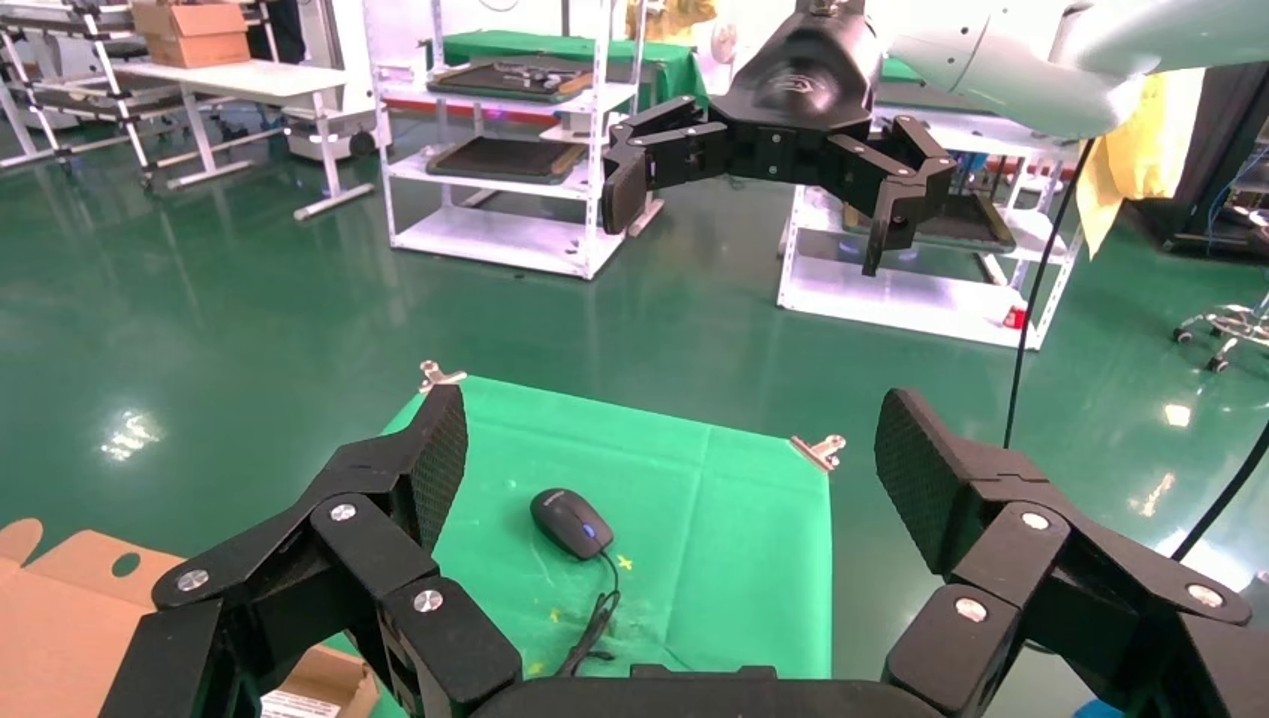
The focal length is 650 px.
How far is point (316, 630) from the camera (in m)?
0.105
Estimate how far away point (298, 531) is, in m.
0.106
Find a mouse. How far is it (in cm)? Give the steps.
Location: (566, 516)
Edges: (552, 540), (588, 504)
Apparent span = √((588 - 552)² + (540 - 504)²) = 51 px
Real span ≈ 5.4 cm
Depth = focal length × real span / apparent span = 650 × 5.4 / 51 = 68.8 cm
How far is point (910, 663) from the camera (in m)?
0.076
